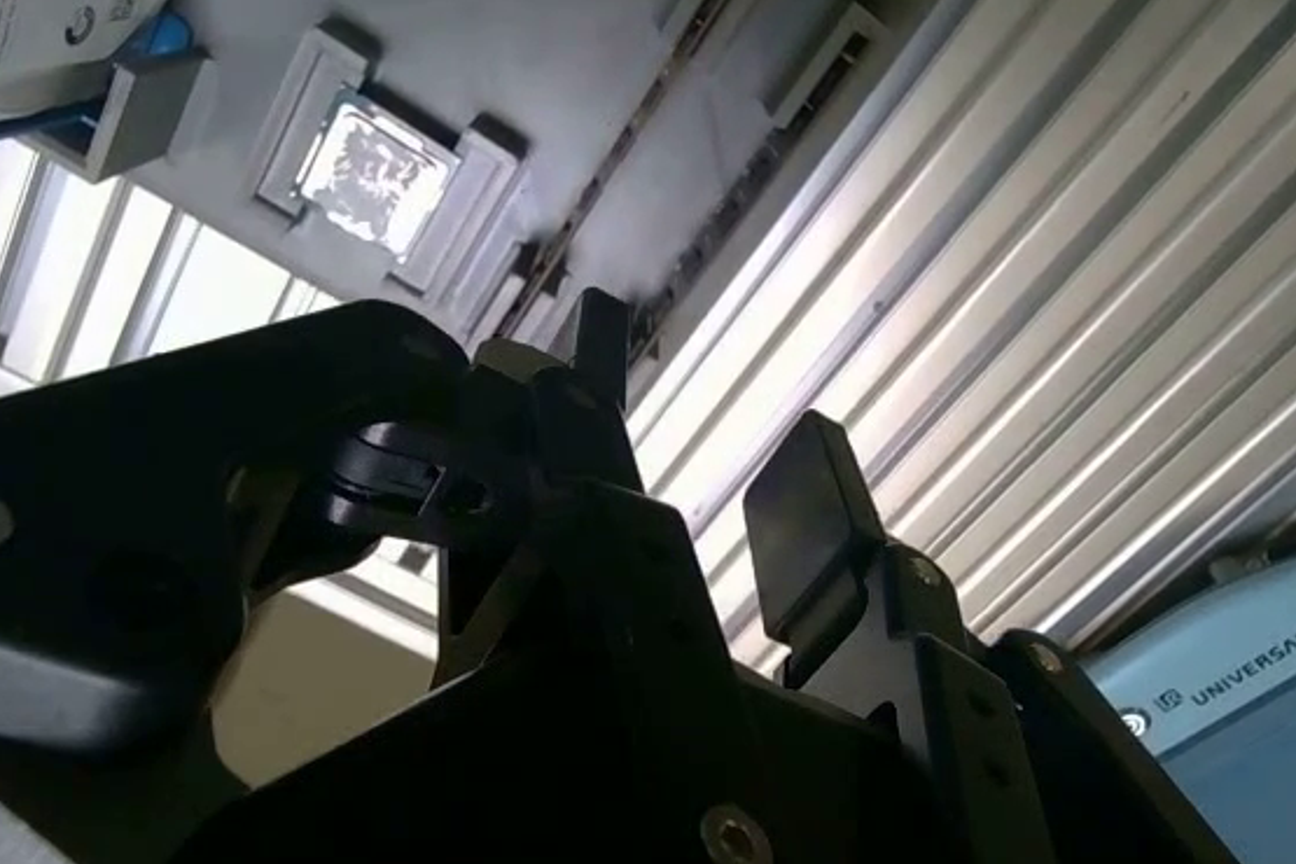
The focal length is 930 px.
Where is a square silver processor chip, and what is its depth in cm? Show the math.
Pixel: (377, 176)
Opposite edges: (316, 140), (431, 211)
Apparent span = √((431 - 316)² + (211 - 140)²) = 135 px
Actual span ≈ 3.6 cm
Depth = focal length · actual span / apparent span = 930 · 3.6 / 135 = 24.8 cm
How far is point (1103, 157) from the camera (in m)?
0.274
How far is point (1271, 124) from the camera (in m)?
0.269
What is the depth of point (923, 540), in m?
0.340
